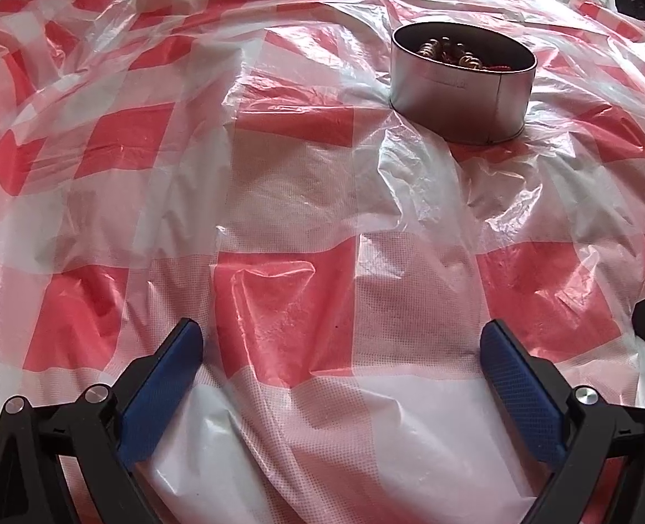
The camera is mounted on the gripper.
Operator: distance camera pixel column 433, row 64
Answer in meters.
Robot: I'd estimate 0.153 meters.
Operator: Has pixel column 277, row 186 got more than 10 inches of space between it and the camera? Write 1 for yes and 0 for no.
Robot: 0
